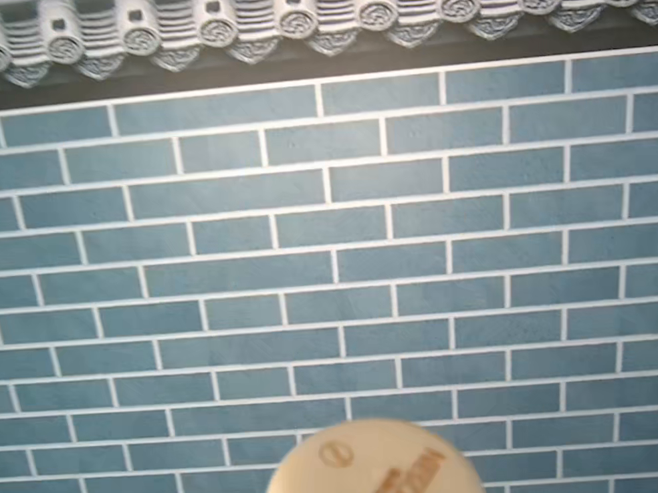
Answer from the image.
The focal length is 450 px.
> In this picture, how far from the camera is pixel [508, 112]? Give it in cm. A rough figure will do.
around 46 cm
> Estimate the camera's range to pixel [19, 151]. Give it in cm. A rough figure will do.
around 53 cm
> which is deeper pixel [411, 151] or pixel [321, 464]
pixel [411, 151]
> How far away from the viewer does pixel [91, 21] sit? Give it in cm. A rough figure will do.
around 50 cm
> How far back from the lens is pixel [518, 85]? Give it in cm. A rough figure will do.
around 46 cm
